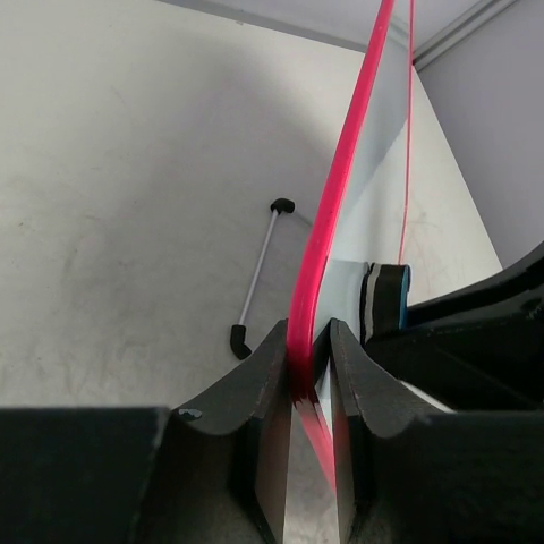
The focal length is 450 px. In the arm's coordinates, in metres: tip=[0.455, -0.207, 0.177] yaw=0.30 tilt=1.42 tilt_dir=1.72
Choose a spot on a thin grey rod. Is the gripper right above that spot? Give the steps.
Thin grey rod: at (256, 278)
Spot straight below the gripper: (120, 405)
Gap right in the picture: about 0.090 m
Gap up in the picture: about 0.116 m
Picture right, in the arm's axes = (cos(yaw), sin(yaw)) = (cos(0.30), sin(0.30)) = (0.955, 0.296)
Picture up, in the arm's axes = (-sin(yaw), cos(yaw)) = (-0.296, 0.955)
Move = gap right * picture right + gap up * picture up = 0.090 * (0.955, 0.296) + 0.116 * (-0.296, 0.955) = (0.052, 0.137) m
Goal = tip + move = (0.455, -0.207) + (0.052, 0.137) = (0.507, -0.070) m
Distance to move = sqrt(0.052^2 + 0.137^2) = 0.147 m
Lined up (within 0.02 m)? 0.147 >= 0.02, so no
